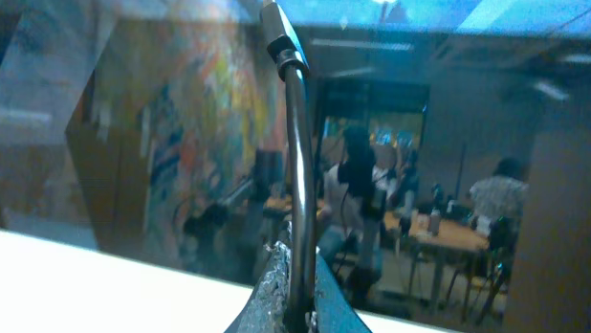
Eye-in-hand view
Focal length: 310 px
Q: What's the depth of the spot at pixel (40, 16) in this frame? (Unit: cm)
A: 56.4 centimetres.
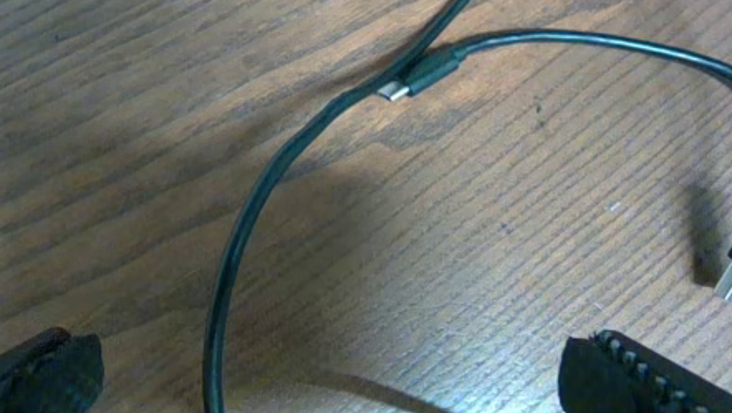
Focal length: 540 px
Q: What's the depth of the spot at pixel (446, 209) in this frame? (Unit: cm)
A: 17.6 centimetres.
